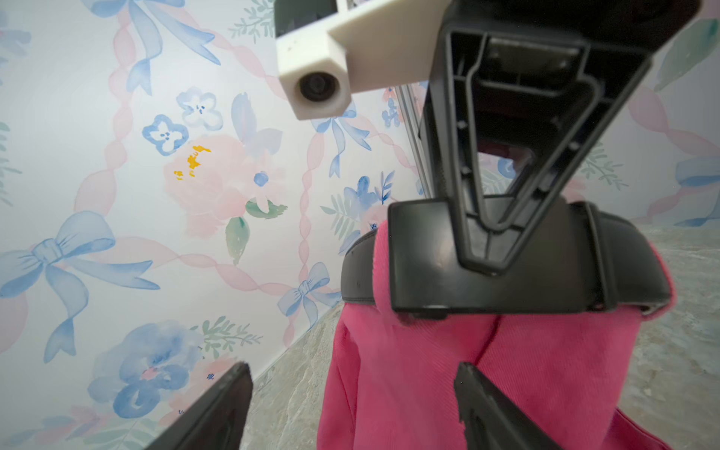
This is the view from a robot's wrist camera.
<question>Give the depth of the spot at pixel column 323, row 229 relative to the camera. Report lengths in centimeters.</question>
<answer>63.0 cm</answer>
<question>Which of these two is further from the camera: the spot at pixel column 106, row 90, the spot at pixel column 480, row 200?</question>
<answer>The spot at pixel column 106, row 90</answer>
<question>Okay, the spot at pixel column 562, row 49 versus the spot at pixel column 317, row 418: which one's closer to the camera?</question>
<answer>The spot at pixel column 562, row 49</answer>
